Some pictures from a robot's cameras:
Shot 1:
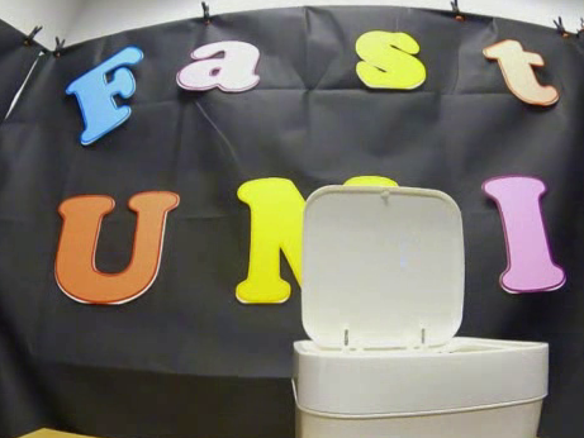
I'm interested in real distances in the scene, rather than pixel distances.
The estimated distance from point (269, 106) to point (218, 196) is 0.29 m.
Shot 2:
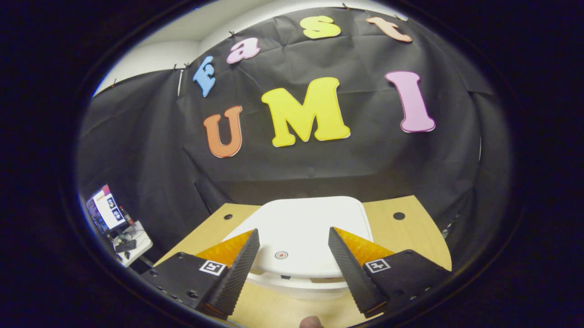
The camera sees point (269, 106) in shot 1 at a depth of 0.94 m.
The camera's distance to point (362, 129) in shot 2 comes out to 0.51 m.
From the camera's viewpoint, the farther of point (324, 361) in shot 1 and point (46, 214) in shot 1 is point (46, 214) in shot 1.
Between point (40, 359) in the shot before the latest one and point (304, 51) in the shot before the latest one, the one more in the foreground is point (40, 359) in the shot before the latest one.
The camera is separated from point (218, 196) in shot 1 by 0.85 m.
